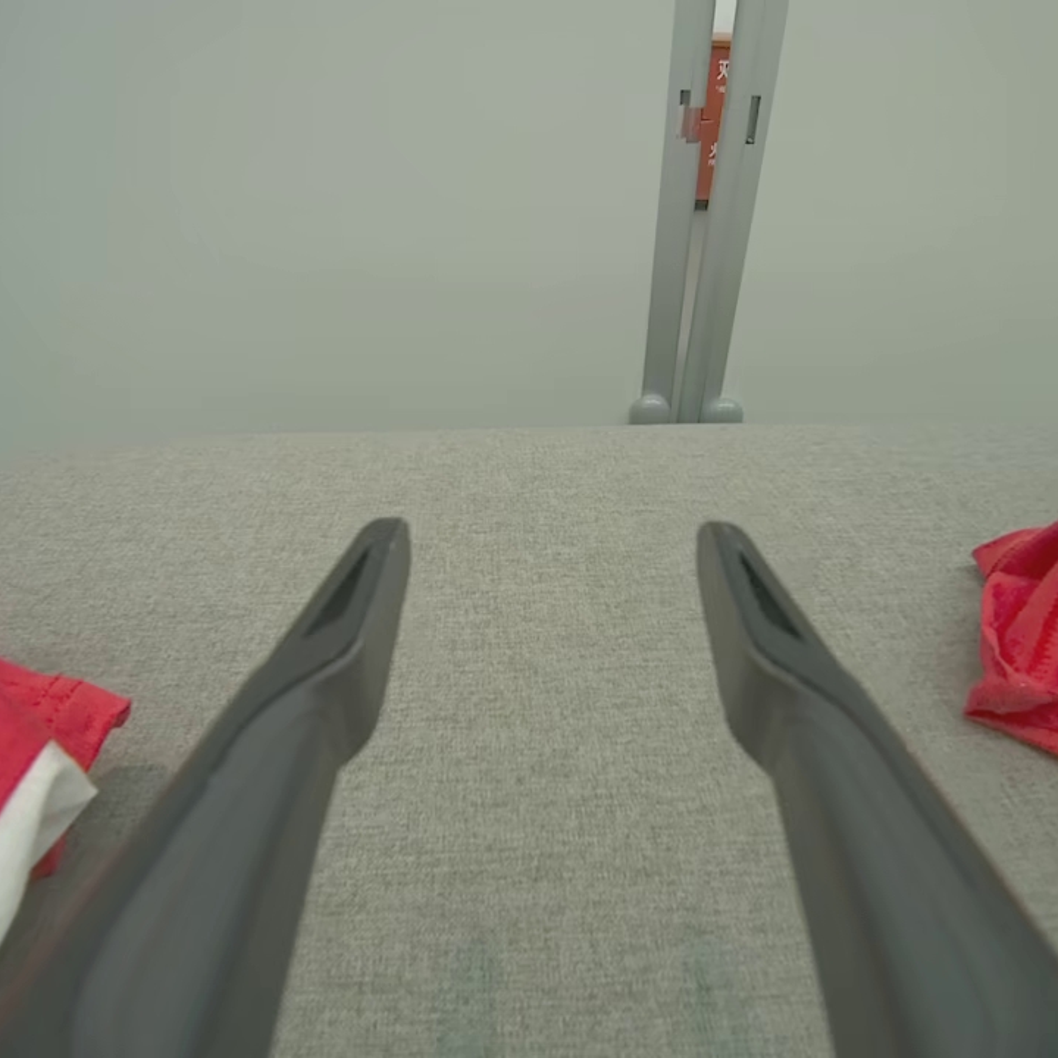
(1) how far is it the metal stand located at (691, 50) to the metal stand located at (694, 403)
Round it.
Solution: 12 inches.
